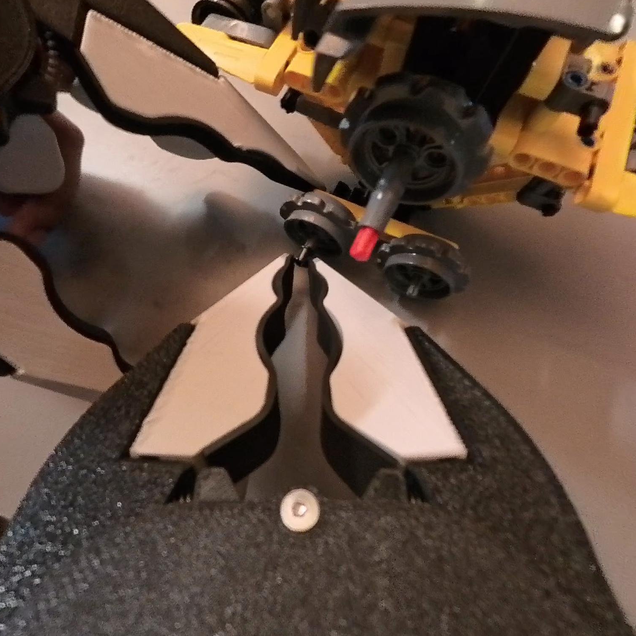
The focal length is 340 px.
When you look at this picture and think about how far things are from the camera, which would you say is nearer, the spot at [516, 434] or the spot at [591, 475]?
Answer: spot at [516, 434]
Guess how far the spot at [181, 337] is from the lens. (Unit: mm)
Answer: 91
I'm trying to tell which is farther from the camera, the spot at [464, 437] or the spot at [0, 202].
Answer: spot at [0, 202]
Between the spot at [0, 202] and the spot at [591, 475], what's the distance (mm)?
Answer: 262
From the camera, how far is the spot at [10, 326] (mm)?
Answer: 96
Estimate the camera's range to the spot at [242, 63]. (Unit: mm)
Answer: 114
How far are the spot at [10, 326] and the spot at [464, 437] from each other (mm)?
Answer: 122
I'd like to know the distance between the spot at [181, 337] and the spot at [516, 434]. (Unit: mm)
Answer: 81
